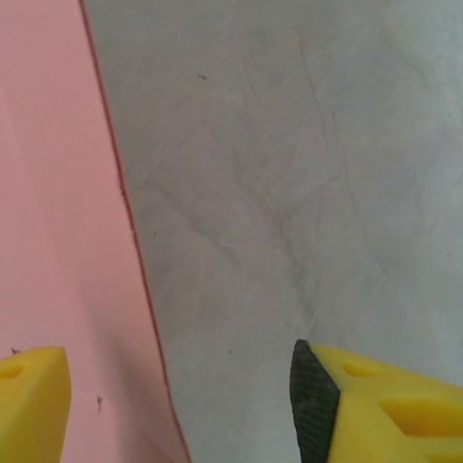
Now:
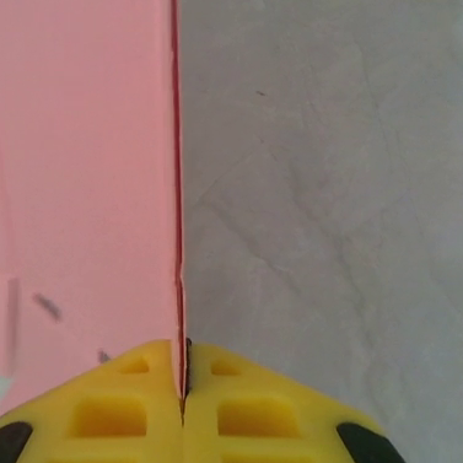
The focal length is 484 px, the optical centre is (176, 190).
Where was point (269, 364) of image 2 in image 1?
[214, 335]
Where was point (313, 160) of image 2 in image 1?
[254, 140]
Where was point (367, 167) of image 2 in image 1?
[305, 146]
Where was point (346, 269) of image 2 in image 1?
[286, 243]
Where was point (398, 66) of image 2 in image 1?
[333, 50]
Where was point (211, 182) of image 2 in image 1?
[156, 163]
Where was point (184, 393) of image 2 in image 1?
on the gripper
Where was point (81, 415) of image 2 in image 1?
on the gripper
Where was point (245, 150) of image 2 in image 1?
[188, 132]
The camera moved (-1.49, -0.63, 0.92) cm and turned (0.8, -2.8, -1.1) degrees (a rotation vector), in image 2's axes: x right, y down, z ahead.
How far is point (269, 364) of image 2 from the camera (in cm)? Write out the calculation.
Same point in image 1: (214, 335)
Lens distortion: small
With the camera's turn undone = (214, 335) rotated by (-0.8, 2.8, 1.1) degrees = (235, 344)
Parallax in x = 235 − 269 = -34 px
Pixels from centre = 235 − 176 = 59 px
Depth = (focal length × move right − pixels from centre × move ahead) ÷ parallax = (484 × (-1.49) − 59 × 0.92) ÷ (-34) = (-721.16 − 54.28) ÷ (-34) = -775.44 ÷ (-34) = 22.8 cm
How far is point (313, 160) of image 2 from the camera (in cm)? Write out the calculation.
Same point in image 1: (254, 140)
Lens distortion: small
With the camera's turn undone = (254, 140) rotated by (-0.8, 2.8, 1.1) degrees = (279, 148)
Parallax in x = 279 − 313 = -34 px
Pixels from centre = 279 − 176 = 103 px
Depth = (focal length × move right − pixels from centre × move ahead) ÷ parallax = (484 × (-1.49) − 103 × 0.92) ÷ (-34) = (-721.16 − 94.76) ÷ (-34) = -815.92 ÷ (-34) = 24.0 cm
